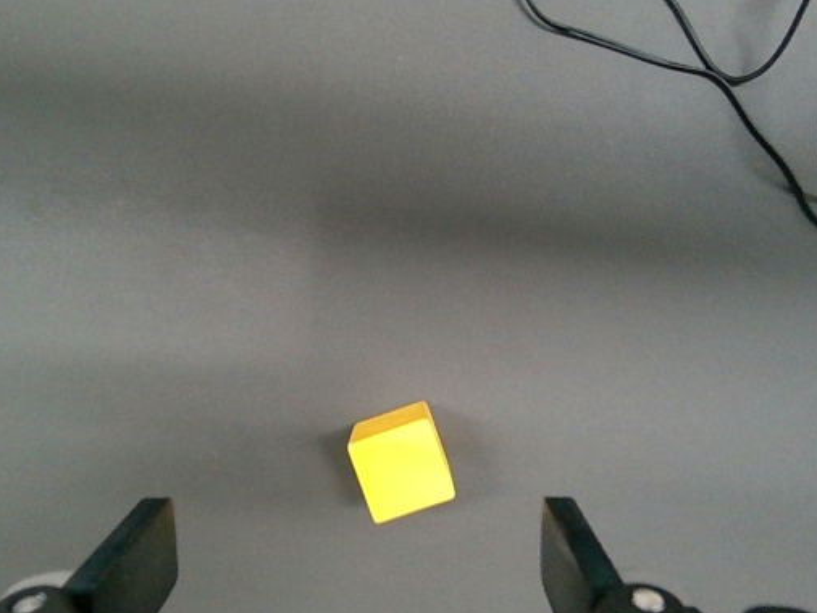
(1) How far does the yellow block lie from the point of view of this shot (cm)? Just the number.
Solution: 35.8
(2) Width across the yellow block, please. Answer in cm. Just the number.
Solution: 5.1
